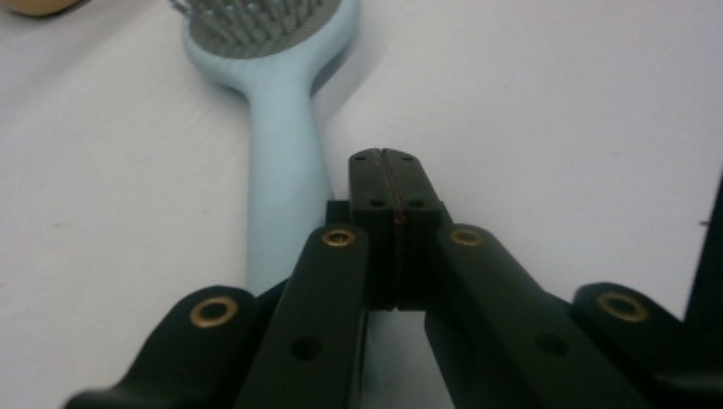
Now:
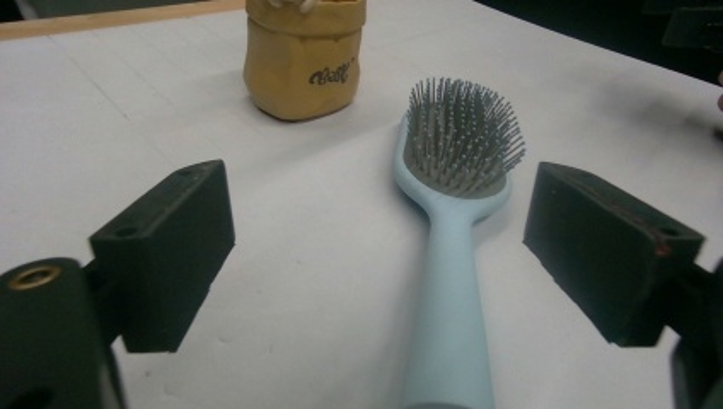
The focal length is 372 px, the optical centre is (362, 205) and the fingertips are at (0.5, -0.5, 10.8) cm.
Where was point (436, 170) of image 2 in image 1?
[231, 26]
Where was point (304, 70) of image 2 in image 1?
out of view
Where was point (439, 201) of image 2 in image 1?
[245, 71]
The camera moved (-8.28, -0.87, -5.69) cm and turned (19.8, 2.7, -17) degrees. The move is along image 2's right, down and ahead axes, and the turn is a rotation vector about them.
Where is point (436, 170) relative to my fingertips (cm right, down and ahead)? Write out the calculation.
Match in image 1: (231, 26)
Lens distortion: small
With the camera's turn undone = (231, 26) rotated by (-19.8, -2.7, 17) degrees = (262, 135)
Parallax in x = 262 - 436 = -174 px
Pixels from centre = 262 - 362 = -100 px
Depth = (focal length * move right - pixels from centre * move ahead) / parallax = (372 * (-8.28) - (-100) * (-5.69)) / (-174) = (-3080.16 - 569) / (-174) = -3649.16 / (-174) = 21.0 cm
Right of the camera = (x - centre x) * depth / focal length = (436 - 362) * 21.0 / 372 = 4.2 cm
Down from the camera = (y - centre y) * depth / focal length = (170 - 205) * 21.0 / 372 = -2.0 cm
Offset = (right, down, depth) - fingertips = (4.2, -2.0, 21.0) - (0.5, -0.5, 10.8) = (3.7, -1.5, 10.2) cm
Between the fingers? no
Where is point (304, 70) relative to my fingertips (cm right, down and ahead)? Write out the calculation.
Match in image 1: out of view, so can't triangulate
Estimated depth ~ 23.6 cm
Right of the camera = (x - centre x) * depth / focal length = (304 - 362) * 23.6 / 372 = -3.7 cm
Down from the camera = (y - centre y) * depth / focal length = (70 - 205) * 23.6 / 372 = -8.6 cm
Offset = (right, down, depth) - fingertips = (-3.7, -8.6, 23.6) - (0.5, -0.5, 10.8) = (-4.2, -8.1, 12.8) cm
Between the fingers? no
